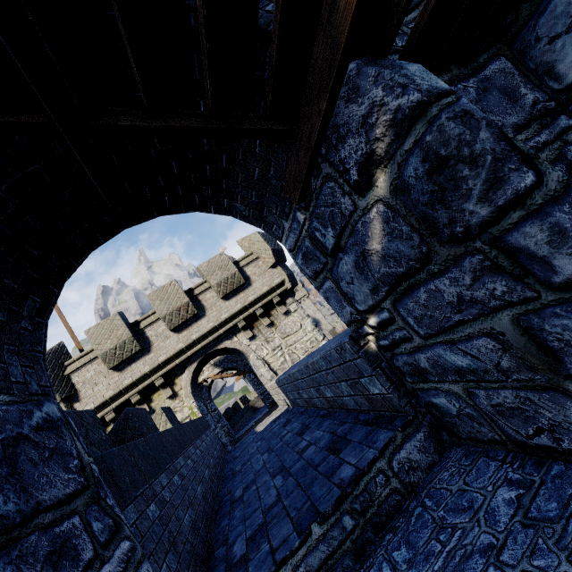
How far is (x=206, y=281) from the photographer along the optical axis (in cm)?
1323

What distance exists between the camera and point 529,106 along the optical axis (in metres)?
2.06

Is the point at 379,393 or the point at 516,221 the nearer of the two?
the point at 516,221

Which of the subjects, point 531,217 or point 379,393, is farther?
point 379,393

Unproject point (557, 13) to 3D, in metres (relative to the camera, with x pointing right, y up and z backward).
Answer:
(1.85, 1.85, -1.95)

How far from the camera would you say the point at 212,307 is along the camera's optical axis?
1278cm

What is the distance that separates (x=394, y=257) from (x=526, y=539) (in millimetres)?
1909

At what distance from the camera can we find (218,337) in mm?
12609

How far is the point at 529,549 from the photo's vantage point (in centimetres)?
168

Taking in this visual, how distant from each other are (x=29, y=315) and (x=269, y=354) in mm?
10722

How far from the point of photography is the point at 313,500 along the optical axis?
2.94 metres

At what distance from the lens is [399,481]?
275cm

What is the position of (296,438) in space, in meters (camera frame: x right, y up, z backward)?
(0.20, -2.99, -5.62)

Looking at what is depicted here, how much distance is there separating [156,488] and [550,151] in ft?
16.4

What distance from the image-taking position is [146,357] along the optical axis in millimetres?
11586

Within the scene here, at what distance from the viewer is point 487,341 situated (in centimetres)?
191

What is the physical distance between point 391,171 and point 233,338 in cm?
1192

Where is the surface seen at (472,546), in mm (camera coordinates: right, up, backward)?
(1248, -1745, -1916)

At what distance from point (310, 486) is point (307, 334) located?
10.3 m

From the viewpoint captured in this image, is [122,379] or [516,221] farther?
[122,379]

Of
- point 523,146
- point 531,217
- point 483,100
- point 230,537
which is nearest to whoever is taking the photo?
point 531,217

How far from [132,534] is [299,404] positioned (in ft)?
19.3

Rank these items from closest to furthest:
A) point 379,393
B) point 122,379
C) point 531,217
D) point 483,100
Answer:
point 531,217 < point 483,100 < point 379,393 < point 122,379
